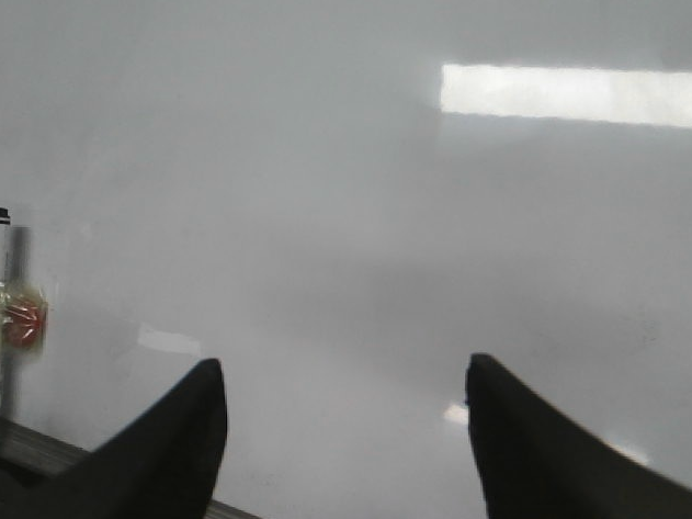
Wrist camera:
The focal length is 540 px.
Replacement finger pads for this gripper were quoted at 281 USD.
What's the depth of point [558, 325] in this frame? 247 mm.
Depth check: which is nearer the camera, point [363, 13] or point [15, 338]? Point [363, 13].
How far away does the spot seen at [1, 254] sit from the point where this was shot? 326 mm.
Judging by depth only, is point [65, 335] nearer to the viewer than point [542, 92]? Nope.
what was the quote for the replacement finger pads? The finger pads were quoted at 281 USD.
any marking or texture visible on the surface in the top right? There's a bright white rectangular strip there that looks like a light reflecting off the glossy surface.
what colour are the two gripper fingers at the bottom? Black
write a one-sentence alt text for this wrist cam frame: Two dark gripper fingers over a mostly bare, pale glossy surface, with a couple of items cut off at the left edge.
